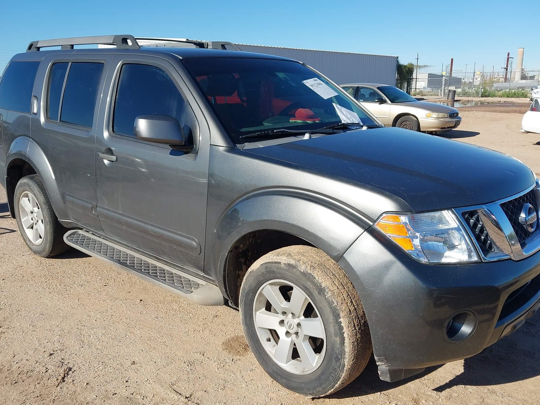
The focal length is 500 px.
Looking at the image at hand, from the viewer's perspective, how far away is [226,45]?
5.13 metres

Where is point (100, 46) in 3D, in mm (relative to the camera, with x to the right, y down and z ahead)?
(-1905, -1746, 5656)

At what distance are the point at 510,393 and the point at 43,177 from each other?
163 inches

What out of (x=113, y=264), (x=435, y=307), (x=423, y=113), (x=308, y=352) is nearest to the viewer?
(x=435, y=307)

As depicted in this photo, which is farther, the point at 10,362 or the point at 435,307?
the point at 10,362

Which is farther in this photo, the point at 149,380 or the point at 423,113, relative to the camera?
the point at 423,113

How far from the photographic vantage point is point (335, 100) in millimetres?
4038

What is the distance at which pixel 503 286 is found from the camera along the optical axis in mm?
2452

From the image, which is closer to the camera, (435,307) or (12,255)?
(435,307)

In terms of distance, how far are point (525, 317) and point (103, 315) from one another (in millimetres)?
2970

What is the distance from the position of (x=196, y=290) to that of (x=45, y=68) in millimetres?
2820

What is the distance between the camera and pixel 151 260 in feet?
12.4

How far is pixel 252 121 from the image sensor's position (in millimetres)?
3416

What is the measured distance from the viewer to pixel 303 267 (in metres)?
2.65

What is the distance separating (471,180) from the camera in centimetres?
271

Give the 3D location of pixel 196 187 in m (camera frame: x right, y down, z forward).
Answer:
(-0.48, -0.10, 3.25)

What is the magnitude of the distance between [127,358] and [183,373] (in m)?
0.44

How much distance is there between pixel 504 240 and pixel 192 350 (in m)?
2.11

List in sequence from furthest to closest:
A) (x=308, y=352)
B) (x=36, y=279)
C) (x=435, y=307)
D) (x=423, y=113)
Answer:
(x=423, y=113), (x=36, y=279), (x=308, y=352), (x=435, y=307)

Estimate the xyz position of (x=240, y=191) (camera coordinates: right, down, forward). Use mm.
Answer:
(-175, -66, 3011)

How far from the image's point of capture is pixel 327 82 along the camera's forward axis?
4.36 meters

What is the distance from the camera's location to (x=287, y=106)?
146 inches

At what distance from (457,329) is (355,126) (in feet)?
5.80
